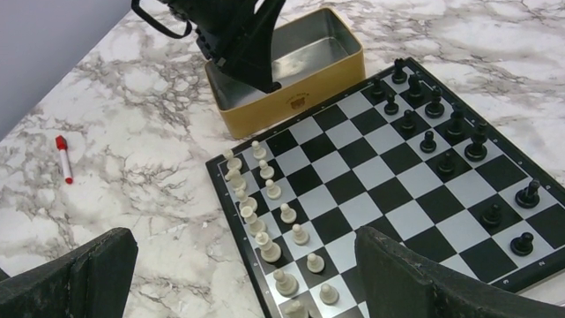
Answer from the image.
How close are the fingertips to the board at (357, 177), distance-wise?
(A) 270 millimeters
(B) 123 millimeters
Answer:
(A)
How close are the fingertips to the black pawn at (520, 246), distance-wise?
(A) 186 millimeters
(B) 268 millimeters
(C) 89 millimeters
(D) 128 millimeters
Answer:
(B)
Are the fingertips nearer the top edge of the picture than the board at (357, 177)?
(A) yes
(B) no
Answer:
(B)
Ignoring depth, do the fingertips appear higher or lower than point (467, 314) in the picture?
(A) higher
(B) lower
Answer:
(A)
